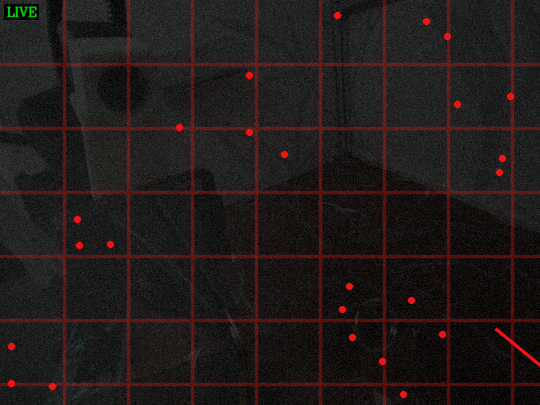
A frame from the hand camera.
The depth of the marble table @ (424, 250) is 46.0 cm.
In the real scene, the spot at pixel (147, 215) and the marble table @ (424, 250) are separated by 48.2 cm, point to point.
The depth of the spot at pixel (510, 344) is 32.6 cm.
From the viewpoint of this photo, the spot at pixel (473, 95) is 50.1 cm away.
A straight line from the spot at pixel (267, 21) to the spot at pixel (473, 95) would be 48.3 cm long.
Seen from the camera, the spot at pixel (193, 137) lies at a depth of 67.9 cm.
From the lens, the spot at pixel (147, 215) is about 12.0 cm away.
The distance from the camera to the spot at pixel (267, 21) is 63.8 cm.
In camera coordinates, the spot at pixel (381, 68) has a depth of 64.9 cm.
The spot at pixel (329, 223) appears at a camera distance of 56.9 cm.
